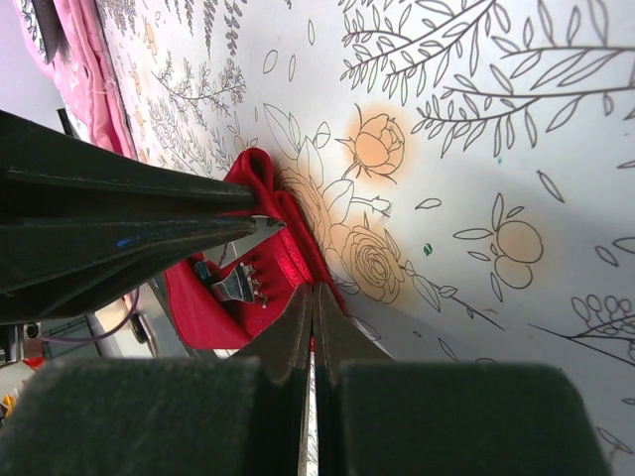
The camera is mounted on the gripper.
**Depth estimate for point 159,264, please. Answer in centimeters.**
15.2 cm.

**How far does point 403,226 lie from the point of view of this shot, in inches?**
I'd say 4.3 in.

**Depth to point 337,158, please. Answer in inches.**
Close to 4.8 in.

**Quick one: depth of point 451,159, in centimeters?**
Point 451,159 sits about 8.9 cm away.

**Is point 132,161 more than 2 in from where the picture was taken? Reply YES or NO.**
YES

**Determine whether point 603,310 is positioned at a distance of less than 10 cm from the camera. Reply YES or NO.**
YES

